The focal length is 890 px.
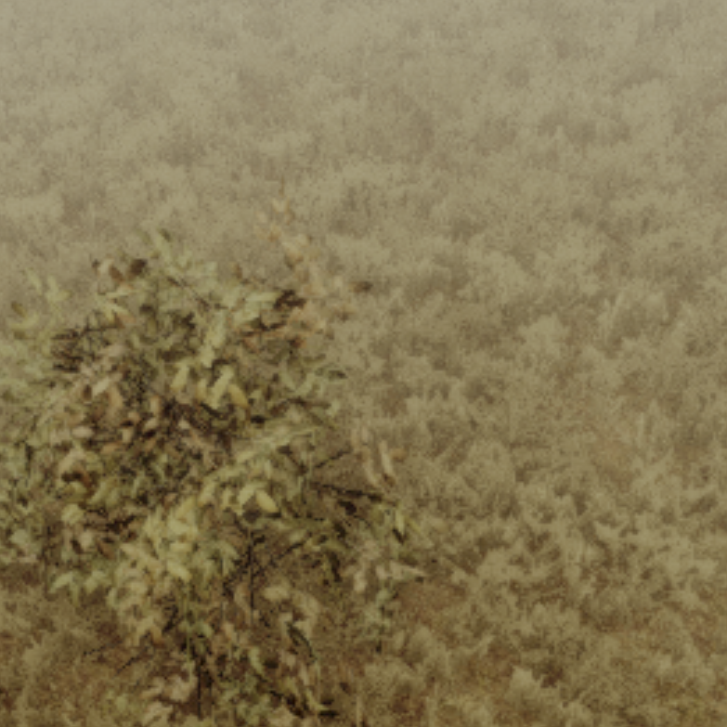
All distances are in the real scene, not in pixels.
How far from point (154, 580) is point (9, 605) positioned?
213cm

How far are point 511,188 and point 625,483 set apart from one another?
2834 mm

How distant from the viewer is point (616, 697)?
458 cm

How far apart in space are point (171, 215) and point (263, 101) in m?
2.15

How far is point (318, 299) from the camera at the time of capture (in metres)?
4.48

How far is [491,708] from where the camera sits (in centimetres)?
494

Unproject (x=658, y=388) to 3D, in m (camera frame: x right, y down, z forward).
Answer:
(1.97, 0.24, 6.72)

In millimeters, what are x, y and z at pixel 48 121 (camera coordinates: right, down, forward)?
(-3402, -2551, 9476)

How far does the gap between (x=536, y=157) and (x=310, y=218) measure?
2023 mm

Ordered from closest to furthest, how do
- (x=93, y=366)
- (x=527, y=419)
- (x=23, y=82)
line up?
(x=93, y=366) < (x=527, y=419) < (x=23, y=82)

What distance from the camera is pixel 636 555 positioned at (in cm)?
526

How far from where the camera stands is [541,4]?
994 centimetres

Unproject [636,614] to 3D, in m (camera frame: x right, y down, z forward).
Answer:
(1.55, 1.51, 5.48)

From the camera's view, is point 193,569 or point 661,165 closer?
point 193,569

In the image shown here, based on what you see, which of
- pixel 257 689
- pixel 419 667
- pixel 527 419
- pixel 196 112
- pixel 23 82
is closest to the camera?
pixel 257 689

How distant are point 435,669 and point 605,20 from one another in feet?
24.5

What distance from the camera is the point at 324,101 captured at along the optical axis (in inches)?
360

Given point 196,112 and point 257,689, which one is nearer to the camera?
point 257,689

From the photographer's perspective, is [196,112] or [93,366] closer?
[93,366]

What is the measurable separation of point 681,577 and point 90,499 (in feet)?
10.3

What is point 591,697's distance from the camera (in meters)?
4.84

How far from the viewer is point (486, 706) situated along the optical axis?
16.4ft

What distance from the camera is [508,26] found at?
9174 mm
